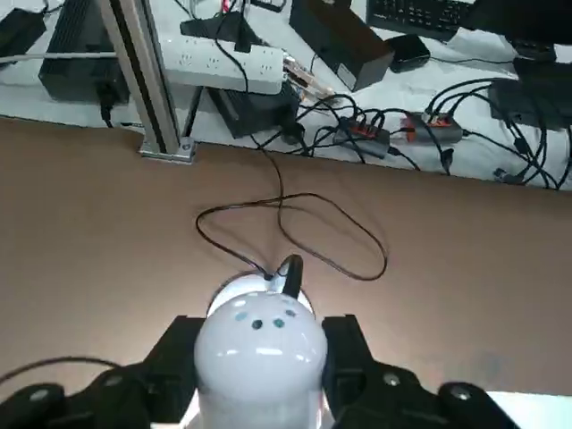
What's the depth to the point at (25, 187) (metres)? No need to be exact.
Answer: 0.50
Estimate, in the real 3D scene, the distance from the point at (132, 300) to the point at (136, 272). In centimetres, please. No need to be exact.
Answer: 4
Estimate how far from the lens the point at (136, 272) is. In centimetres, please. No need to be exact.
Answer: 46
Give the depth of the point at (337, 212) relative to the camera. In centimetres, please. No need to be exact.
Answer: 54
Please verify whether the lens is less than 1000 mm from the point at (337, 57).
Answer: Yes.
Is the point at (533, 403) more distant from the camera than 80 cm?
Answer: No.
